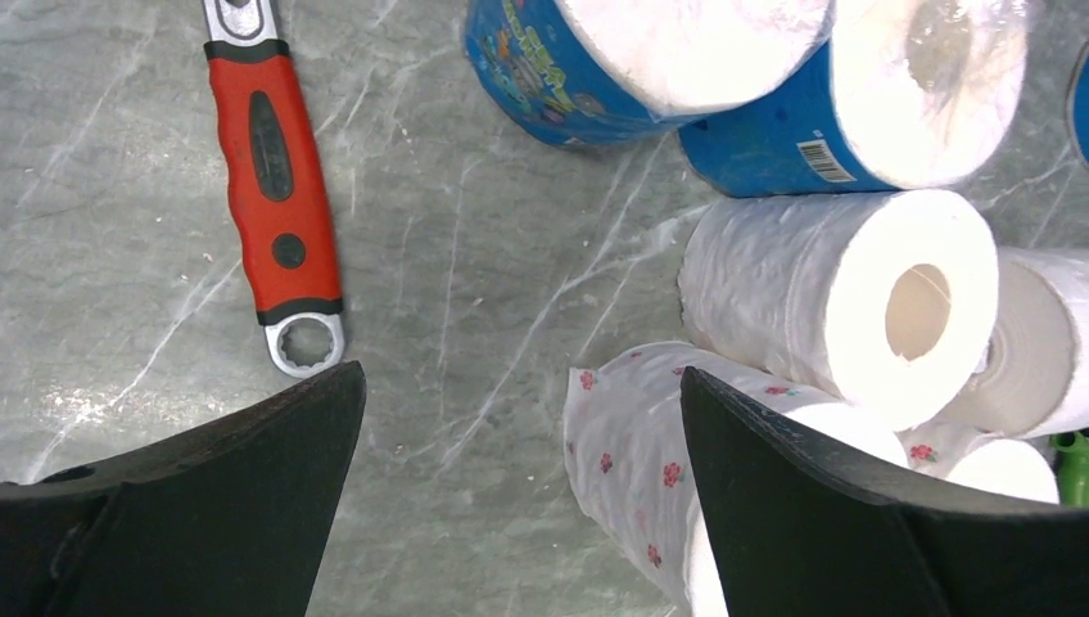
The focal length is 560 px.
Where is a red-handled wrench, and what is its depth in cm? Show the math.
Position in the image: (278, 199)
Edge pixels: (228, 194), (321, 174)
Size in pixels = √((321 - 228)² + (194 - 174)²) = 95 px
Actual size ≈ 3.5 cm
Distance = focal length · actual size / size in pixels = 560 · 3.5 / 95 = 20.6 cm
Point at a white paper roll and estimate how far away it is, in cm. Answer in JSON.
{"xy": [626, 459], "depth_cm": 23.7}
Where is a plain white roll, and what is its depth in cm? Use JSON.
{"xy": [837, 283], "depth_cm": 21.2}
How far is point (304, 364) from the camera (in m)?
0.24
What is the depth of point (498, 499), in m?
0.29
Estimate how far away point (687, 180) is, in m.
0.30
